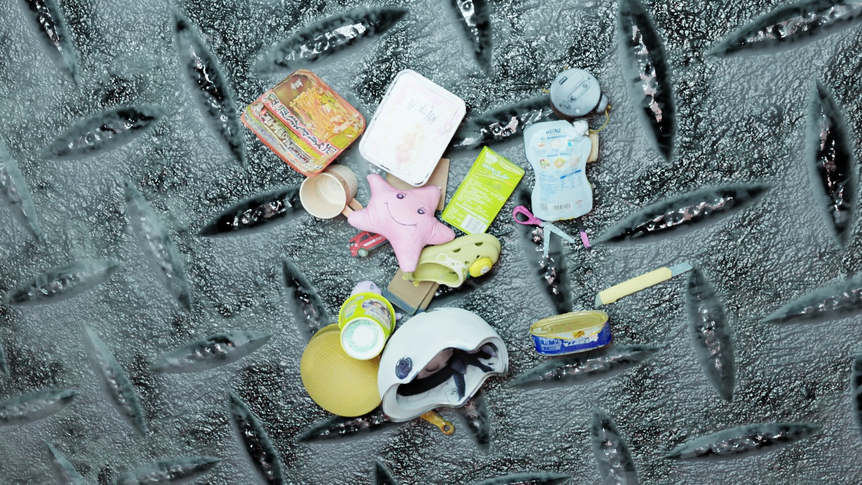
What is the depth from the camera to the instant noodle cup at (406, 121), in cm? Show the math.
Edges: (436, 84), (387, 172)
Actual size across the line of sight: about 18.0 cm
Apparent size = sqrt((436 - 387)^2 + (172 - 84)^2) = 101 px
Focal length: about 620 px
Depth = focal length * actual size / apparent size = 620 * 18.0 / 101 = 110.5 cm
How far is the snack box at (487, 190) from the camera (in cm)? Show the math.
Edges: (505, 158), (460, 229)
Actual size across the line of sight: about 15.6 cm
Apparent size = sqrt((505 - 460)^2 + (229 - 158)^2) = 84 px
Depth = focal length * actual size / apparent size = 620 * 15.6 / 84 = 115.1 cm
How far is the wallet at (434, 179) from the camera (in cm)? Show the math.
Edges: (386, 179), (447, 179)
Actual size across the line of sight: about 11.5 cm
Apparent size = 447 - 386 = 61 px
Depth = focal length * actual size / apparent size = 620 * 11.5 / 61 = 116.9 cm
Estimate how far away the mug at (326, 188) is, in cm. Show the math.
Edges: (300, 201), (357, 183)
Actual size across the line of sight: about 11.1 cm
Apparent size = sqrt((357 - 300)^2 + (201 - 183)^2) = 60 px
Depth = focal length * actual size / apparent size = 620 * 11.1 / 60 = 114.7 cm
